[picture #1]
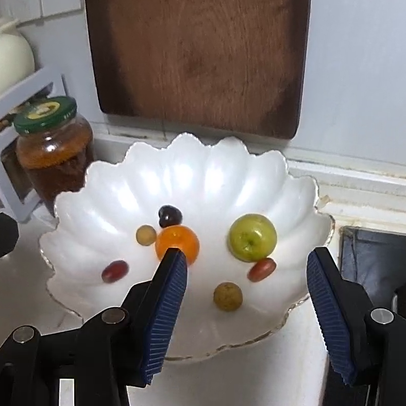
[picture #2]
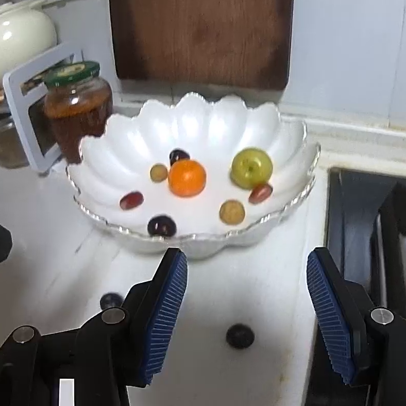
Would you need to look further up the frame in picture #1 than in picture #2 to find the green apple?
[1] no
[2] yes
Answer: 1
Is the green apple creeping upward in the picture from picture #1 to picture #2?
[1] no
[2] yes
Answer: 2
